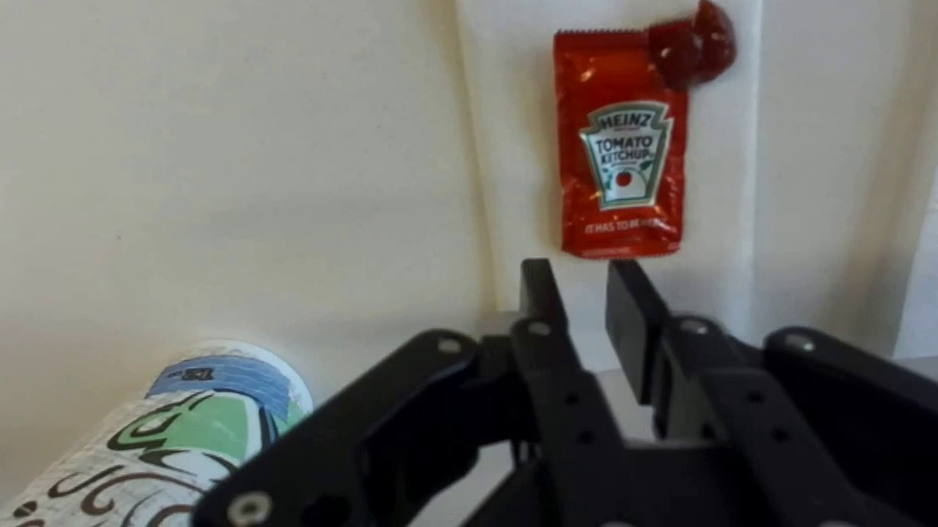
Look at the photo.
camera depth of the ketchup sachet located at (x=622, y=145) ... 0.186 m.
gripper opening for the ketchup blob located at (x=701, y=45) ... 0.022 m.
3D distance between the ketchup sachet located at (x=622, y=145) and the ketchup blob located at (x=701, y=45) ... 0.034 m.
